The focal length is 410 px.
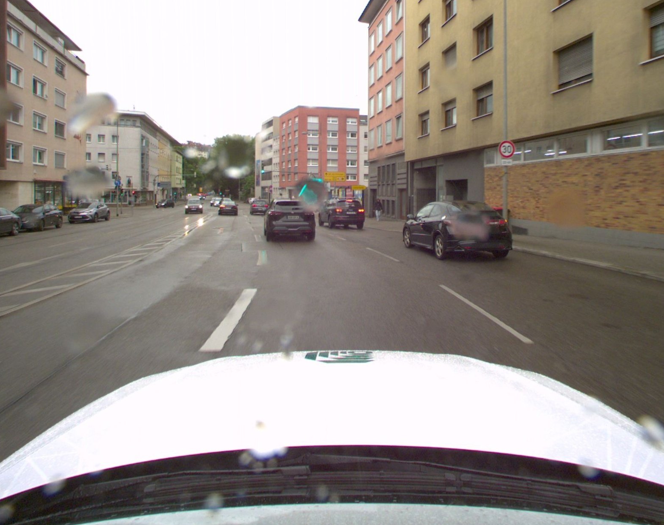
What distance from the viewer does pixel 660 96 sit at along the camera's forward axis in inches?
375

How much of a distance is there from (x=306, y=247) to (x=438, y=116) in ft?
42.0

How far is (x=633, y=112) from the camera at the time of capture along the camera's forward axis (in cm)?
1031

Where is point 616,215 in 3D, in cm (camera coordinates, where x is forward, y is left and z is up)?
(1179, -819, 137)

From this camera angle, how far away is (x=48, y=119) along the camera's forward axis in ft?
113

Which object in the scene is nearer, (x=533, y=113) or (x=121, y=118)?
(x=533, y=113)

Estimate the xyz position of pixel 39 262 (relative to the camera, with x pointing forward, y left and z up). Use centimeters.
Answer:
(1087, 758, 5)

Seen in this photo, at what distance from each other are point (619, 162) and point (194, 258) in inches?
476

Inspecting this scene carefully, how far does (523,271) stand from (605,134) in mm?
6715

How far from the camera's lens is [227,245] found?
14.0 meters

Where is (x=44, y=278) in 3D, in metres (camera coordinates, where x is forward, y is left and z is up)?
(8.45, 5.75, -0.28)

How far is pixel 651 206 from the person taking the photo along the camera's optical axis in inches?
421

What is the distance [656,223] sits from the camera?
1062 cm

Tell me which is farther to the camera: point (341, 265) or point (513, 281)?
point (341, 265)

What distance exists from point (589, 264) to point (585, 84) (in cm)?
622

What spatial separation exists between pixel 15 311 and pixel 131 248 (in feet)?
26.3

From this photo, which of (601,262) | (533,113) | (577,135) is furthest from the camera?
(533,113)

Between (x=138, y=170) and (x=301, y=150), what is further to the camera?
(x=301, y=150)

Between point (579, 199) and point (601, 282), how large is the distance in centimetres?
700

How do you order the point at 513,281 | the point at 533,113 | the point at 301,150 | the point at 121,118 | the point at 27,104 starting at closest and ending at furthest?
the point at 513,281
the point at 533,113
the point at 27,104
the point at 121,118
the point at 301,150

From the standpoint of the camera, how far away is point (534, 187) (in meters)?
15.1

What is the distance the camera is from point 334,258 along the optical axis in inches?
414

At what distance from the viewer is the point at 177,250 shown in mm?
13009
